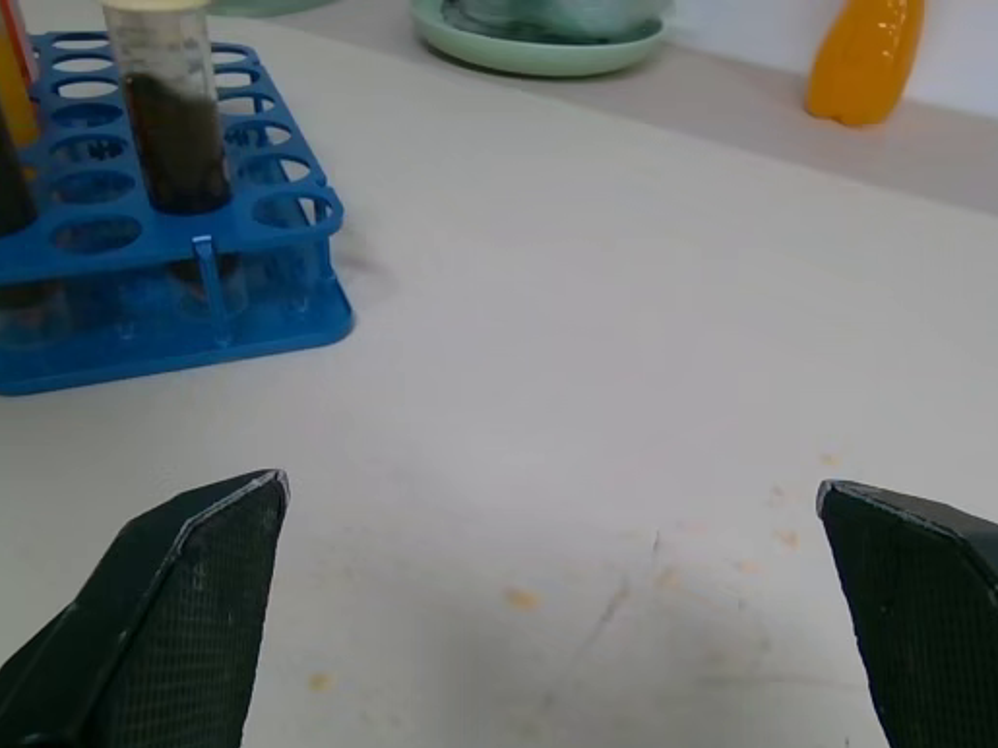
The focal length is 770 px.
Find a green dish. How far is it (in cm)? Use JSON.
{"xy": [535, 59], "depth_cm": 52.0}
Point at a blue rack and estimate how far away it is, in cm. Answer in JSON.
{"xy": [126, 318], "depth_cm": 26.9}
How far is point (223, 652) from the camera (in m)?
0.080
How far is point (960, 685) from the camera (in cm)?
7.3
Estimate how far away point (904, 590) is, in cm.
8.3
